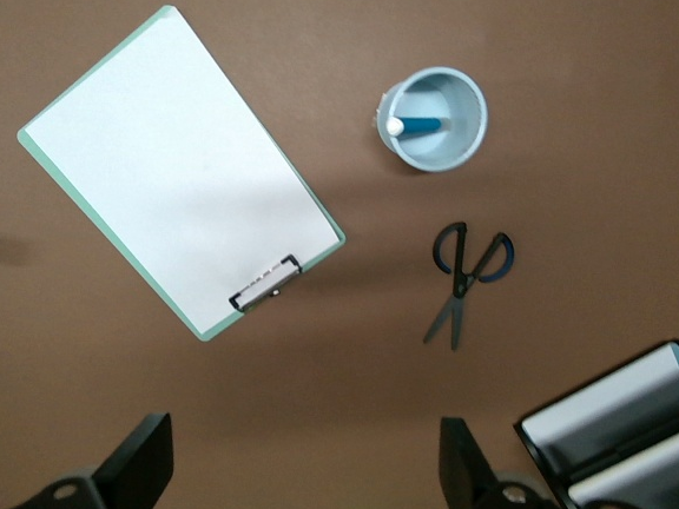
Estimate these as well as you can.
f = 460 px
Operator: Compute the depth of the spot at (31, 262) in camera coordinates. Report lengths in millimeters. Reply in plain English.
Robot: The spot at (31, 262) is at a depth of 529 millimetres.
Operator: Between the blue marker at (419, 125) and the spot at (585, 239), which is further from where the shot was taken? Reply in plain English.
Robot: Of the spot at (585, 239) and the blue marker at (419, 125), the more distant from the viewpoint is the spot at (585, 239).
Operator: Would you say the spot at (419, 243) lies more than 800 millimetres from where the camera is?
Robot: nope
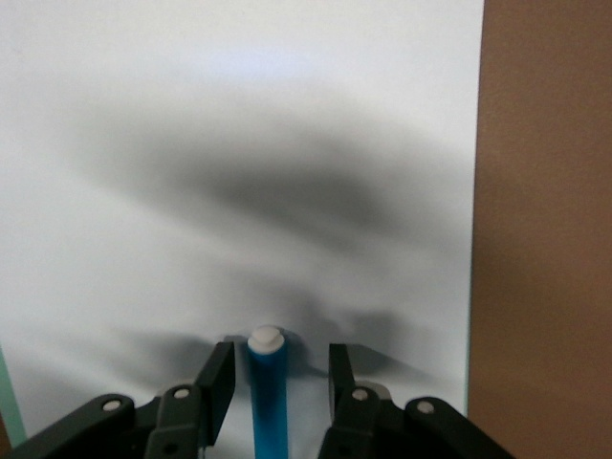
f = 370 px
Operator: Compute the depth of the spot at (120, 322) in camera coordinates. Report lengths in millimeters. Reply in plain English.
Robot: The spot at (120, 322) is at a depth of 162 millimetres.
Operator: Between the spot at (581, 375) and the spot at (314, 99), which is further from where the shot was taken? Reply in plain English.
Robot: Of the spot at (314, 99) and the spot at (581, 375), the more distant from the viewpoint is the spot at (581, 375).
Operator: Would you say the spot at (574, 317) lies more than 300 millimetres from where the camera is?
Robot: nope
